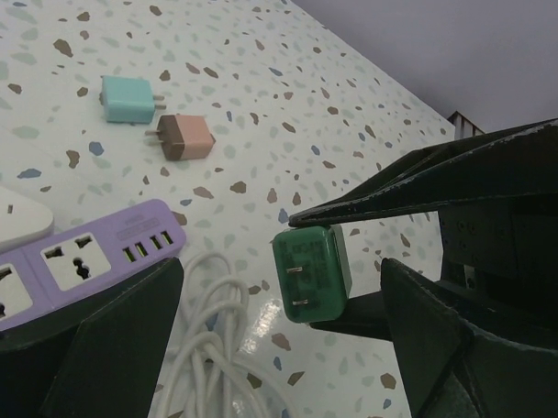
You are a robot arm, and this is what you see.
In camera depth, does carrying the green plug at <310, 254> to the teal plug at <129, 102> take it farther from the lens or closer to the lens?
farther
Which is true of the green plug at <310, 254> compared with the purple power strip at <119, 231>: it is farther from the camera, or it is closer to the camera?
closer
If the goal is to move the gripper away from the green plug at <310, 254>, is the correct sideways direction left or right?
left
